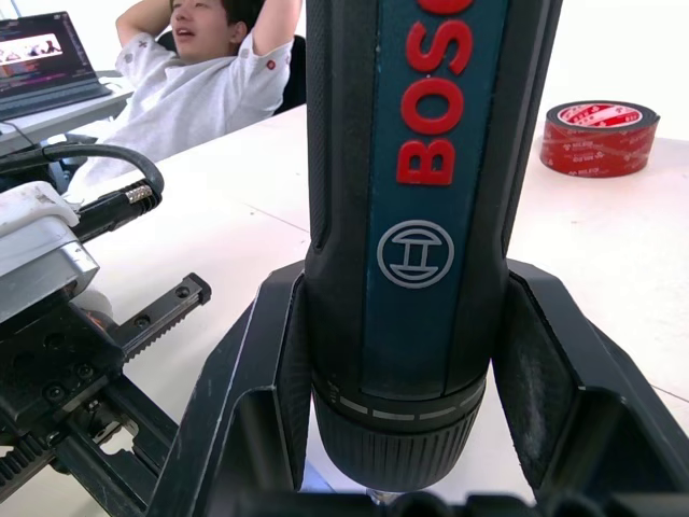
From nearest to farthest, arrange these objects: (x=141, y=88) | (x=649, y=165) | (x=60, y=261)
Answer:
(x=60, y=261) < (x=649, y=165) < (x=141, y=88)

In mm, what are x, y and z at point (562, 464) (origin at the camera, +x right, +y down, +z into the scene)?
(32, 31, 62)

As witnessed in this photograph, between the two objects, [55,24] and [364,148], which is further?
[55,24]

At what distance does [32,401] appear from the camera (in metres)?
0.122

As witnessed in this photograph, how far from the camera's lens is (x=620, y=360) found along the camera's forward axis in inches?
2.41

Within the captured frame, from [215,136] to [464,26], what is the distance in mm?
923

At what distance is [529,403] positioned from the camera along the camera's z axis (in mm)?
68

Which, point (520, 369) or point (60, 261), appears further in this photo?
point (60, 261)

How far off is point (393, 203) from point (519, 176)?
20 millimetres

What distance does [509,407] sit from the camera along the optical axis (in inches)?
2.96

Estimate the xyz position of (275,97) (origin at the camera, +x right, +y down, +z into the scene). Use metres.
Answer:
(-0.155, -0.345, 0.924)

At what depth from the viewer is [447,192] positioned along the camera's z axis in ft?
0.202

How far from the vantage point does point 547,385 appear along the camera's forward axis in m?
0.063

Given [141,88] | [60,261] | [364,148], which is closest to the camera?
[364,148]

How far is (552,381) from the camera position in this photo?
0.061 meters

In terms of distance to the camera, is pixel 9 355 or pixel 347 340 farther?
pixel 9 355

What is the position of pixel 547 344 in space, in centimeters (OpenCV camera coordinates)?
(3.0, 1.4, 6.3)

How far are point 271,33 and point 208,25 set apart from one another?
133 millimetres

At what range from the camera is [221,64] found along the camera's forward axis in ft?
2.894

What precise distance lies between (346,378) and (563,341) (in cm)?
3.8

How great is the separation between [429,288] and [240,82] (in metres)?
0.937

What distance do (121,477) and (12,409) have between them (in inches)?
1.45

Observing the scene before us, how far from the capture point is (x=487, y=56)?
0.056 m
